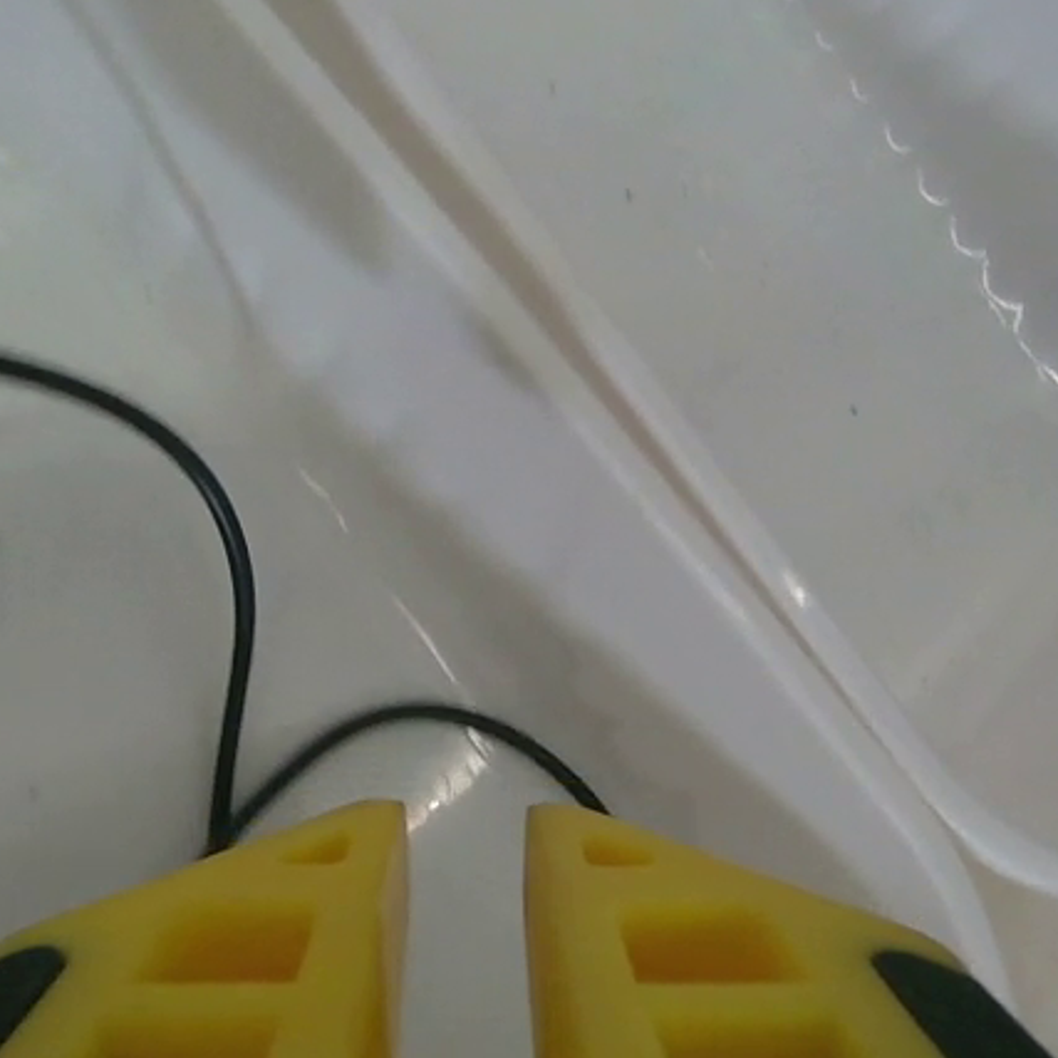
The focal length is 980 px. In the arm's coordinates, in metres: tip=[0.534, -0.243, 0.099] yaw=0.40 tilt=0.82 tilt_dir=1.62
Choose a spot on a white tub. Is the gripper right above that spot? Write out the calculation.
White tub: pixel (16, 122)
Where the gripper would land: (311, 829)
Gap right in the image ≈ -0.058 m
Gap up in the image ≈ 0.110 m
Image right, in the arm's axes = (cos(yaw), sin(yaw)) = (cos(0.40), sin(0.40)) = (0.921, 0.389)
Image up, in the arm's axes = (-sin(yaw), cos(yaw)) = (-0.389, 0.921)
Move = gap right × image right + gap up × image up = -0.058 × (0.921, 0.389) + 0.110 × (-0.389, 0.921) = (-0.096, 0.079) m
New position = tip + move = (0.534, -0.243) + (-0.096, 0.079) = (0.438, -0.164) m
Distance to move = √((-0.096)² + 0.079²) = 0.124 m
Lined up (within 0.02 m)? 0.124 ≥ 0.02, so no
